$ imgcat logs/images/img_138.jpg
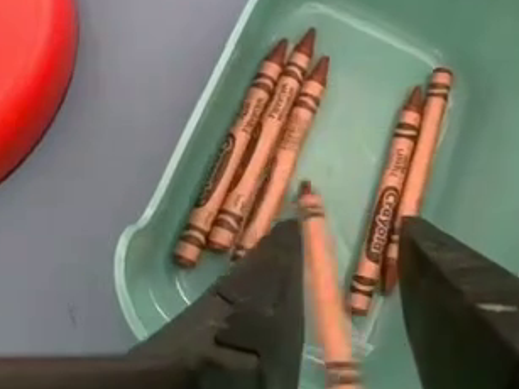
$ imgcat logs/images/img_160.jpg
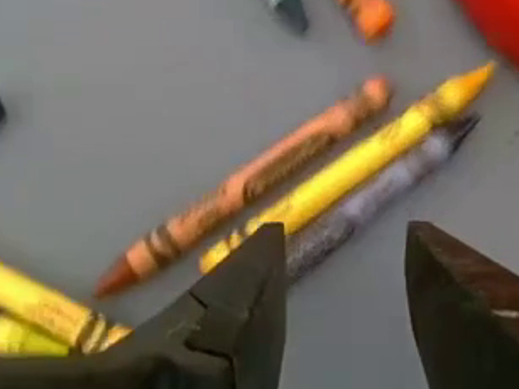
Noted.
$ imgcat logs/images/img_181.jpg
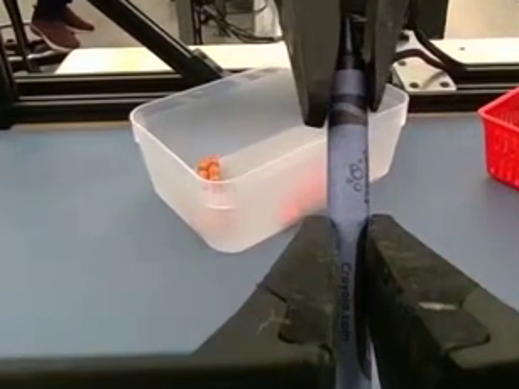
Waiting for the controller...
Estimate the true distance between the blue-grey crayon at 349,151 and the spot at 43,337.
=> 27.9 centimeters.
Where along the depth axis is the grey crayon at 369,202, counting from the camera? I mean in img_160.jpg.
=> 13.9 centimeters.
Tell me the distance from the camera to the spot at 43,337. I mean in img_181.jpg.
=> 33.1 centimeters.
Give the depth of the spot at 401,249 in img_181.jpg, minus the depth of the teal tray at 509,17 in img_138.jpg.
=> -9.7 centimeters.
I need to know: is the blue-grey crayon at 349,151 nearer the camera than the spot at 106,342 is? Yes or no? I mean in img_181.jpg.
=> Yes.
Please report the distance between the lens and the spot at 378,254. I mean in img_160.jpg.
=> 13.7 centimeters.
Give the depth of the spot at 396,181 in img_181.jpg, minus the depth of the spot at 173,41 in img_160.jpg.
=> 28.5 centimeters.
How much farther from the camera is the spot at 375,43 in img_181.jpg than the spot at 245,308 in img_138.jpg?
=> 3.6 centimeters.
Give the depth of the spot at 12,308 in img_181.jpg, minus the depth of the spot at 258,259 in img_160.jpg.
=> 26.5 centimeters.
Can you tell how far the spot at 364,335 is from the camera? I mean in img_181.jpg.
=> 10.2 centimeters.
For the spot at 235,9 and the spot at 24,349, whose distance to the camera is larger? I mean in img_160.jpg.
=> The spot at 235,9.
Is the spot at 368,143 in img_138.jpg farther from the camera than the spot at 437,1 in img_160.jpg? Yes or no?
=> Yes.
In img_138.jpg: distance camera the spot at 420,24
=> 21.0 centimeters.
